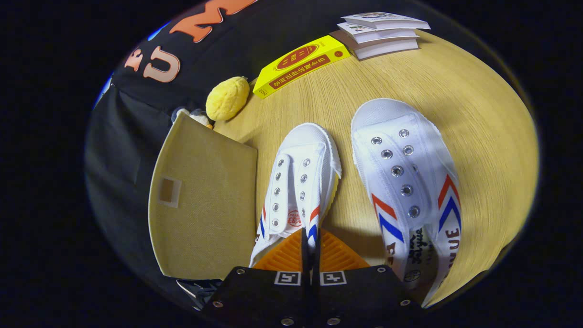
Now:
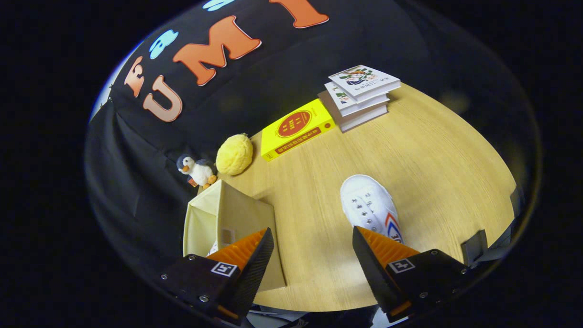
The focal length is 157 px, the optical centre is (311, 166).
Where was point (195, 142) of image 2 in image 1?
[195, 95]
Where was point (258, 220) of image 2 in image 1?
[227, 167]
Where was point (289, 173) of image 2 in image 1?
[282, 109]
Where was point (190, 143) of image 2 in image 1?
[192, 97]
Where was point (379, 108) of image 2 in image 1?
[408, 41]
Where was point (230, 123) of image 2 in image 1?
[228, 70]
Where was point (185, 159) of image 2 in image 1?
[178, 112]
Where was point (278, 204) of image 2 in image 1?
[263, 147]
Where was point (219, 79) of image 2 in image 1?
[216, 33]
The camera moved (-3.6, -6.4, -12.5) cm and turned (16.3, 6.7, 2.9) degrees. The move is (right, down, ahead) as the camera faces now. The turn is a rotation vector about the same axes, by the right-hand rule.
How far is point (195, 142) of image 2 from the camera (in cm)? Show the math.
In image 1: (195, 95)
Lens distortion: too large to triangulate
Depth ≈ 76.6 cm
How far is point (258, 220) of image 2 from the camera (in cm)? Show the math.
In image 1: (227, 167)
Lens distortion: too large to triangulate
Depth ≈ 30.0 cm
